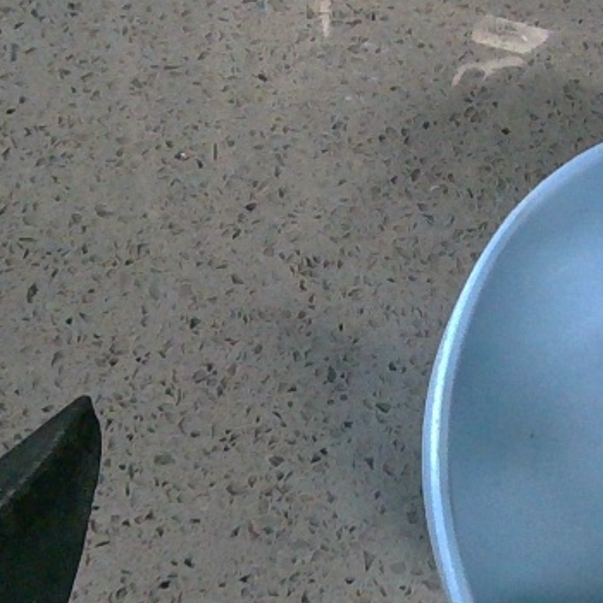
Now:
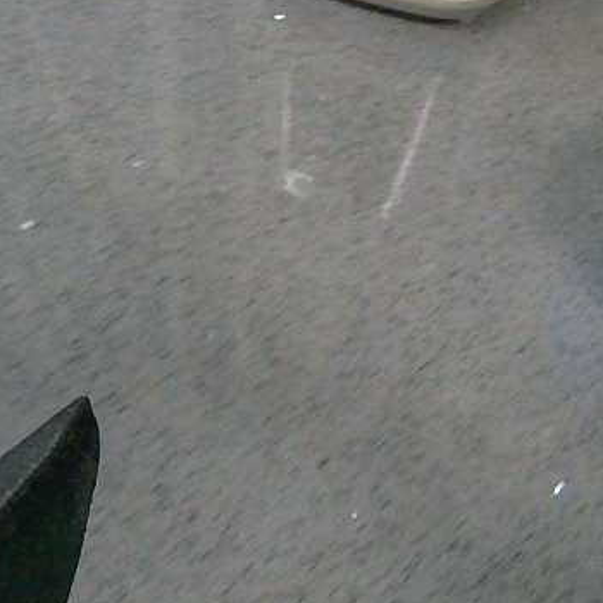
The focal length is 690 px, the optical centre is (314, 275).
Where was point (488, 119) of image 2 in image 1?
out of view
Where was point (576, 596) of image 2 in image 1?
out of view
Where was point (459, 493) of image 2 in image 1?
out of view
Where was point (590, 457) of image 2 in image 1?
out of view
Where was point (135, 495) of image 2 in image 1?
out of view
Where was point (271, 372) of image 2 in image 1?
out of view
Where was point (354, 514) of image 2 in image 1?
out of view
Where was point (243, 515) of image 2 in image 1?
out of view
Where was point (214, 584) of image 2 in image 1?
out of view
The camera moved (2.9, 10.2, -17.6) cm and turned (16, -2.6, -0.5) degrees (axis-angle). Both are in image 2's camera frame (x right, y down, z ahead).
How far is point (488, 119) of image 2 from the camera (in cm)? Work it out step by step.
Same point in image 1: out of view, so can't triangulate
Estimated depth ≈ 37.6 cm
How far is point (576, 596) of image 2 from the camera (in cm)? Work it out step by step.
Same point in image 1: out of view, so can't triangulate
Estimated depth ≈ 23.7 cm
